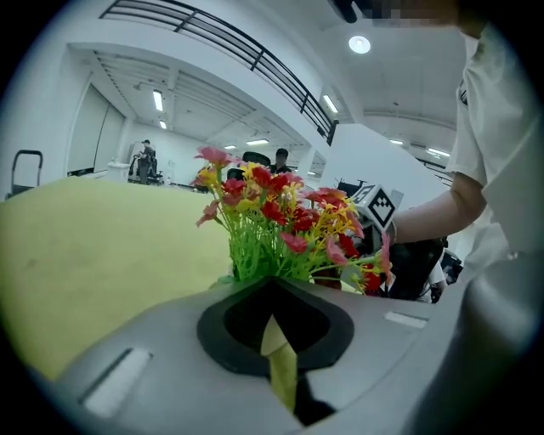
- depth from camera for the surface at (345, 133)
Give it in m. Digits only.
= 3.367
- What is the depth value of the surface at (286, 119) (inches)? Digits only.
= 92.4
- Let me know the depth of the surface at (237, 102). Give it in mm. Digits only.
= 2354
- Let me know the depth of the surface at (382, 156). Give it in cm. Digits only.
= 261.0
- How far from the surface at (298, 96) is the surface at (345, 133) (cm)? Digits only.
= 193.5
